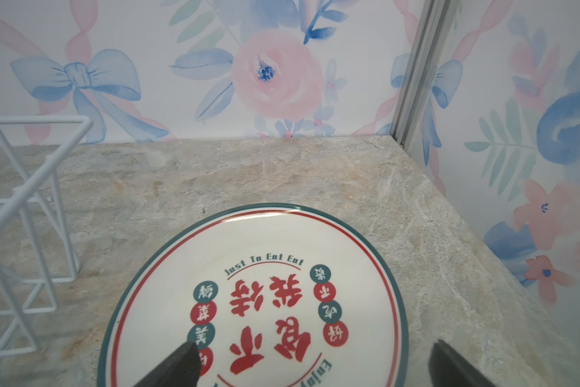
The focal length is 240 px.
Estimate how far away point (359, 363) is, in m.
0.164
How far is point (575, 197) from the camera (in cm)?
23.8
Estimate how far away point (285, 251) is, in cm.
23.0
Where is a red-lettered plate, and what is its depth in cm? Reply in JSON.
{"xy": [269, 285], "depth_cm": 20.6}
